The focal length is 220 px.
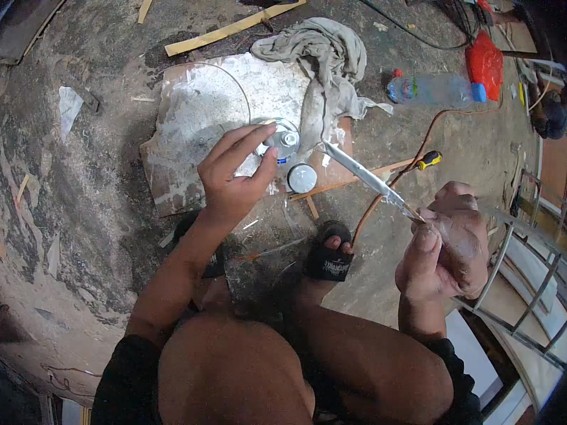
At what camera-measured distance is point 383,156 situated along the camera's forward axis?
0.467m

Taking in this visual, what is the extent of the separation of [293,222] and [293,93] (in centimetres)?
26.5

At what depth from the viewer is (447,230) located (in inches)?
4.14

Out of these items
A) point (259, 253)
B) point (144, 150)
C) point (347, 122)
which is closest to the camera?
point (144, 150)

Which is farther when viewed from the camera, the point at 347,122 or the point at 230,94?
the point at 347,122

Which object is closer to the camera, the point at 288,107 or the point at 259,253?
the point at 288,107

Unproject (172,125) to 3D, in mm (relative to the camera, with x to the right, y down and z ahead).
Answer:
(-194, -157, 327)

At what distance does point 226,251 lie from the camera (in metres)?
0.456

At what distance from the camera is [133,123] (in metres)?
0.308

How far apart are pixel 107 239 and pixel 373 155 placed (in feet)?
2.054

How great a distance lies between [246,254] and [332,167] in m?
0.262

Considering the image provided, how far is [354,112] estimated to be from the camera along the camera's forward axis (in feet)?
1.212

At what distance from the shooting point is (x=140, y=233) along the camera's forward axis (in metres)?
0.387

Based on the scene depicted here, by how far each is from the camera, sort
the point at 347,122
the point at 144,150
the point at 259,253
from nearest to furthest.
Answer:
the point at 144,150 < the point at 347,122 < the point at 259,253

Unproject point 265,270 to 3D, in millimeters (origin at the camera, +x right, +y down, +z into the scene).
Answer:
(-41, 137, 499)

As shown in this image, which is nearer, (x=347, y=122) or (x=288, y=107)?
(x=288, y=107)

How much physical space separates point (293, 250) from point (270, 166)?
287 millimetres

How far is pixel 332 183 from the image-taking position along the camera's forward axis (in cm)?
45.4

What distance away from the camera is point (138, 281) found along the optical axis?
412 millimetres

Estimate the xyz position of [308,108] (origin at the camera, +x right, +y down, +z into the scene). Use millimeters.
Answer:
(47, -187, 360)

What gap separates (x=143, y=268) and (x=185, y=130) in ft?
1.057

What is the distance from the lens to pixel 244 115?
355mm

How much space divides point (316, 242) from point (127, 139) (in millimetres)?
458
